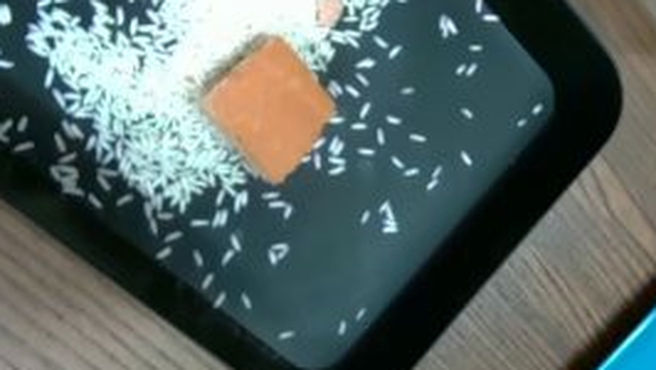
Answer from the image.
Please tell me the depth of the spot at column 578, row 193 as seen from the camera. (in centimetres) About 35.7 cm
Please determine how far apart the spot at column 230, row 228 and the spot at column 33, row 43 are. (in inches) About 3.5 in
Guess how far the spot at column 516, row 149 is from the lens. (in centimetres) About 34.7 cm
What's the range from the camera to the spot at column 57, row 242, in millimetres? About 317 mm
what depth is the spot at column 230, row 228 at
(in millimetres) About 325 mm
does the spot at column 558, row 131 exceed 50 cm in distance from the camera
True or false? False
